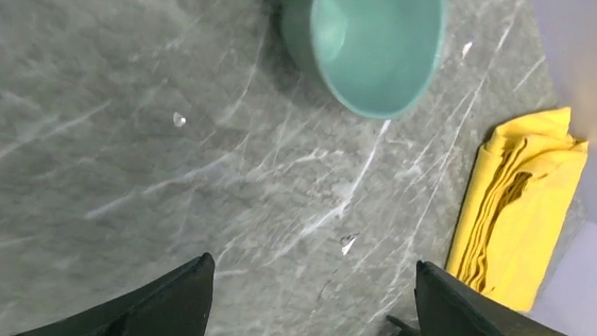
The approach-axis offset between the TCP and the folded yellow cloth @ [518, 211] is 9.0 inches.
